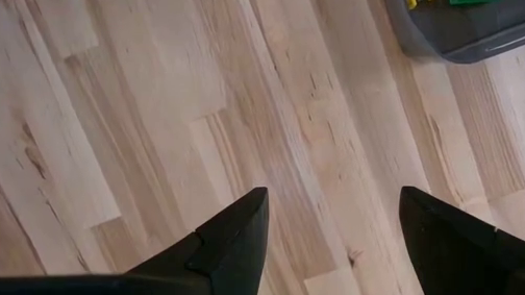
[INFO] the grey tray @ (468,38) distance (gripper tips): 22.9cm
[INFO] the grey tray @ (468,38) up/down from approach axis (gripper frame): up 3.9cm
